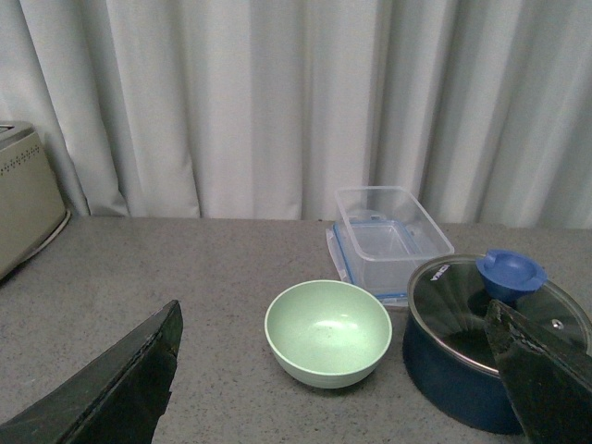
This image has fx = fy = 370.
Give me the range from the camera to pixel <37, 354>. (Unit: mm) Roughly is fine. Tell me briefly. 426 mm from the camera.
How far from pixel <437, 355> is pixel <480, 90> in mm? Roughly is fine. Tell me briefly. Straight line: 444 mm.
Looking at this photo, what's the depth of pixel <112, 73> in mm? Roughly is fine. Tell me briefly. Estimated at 573 mm.
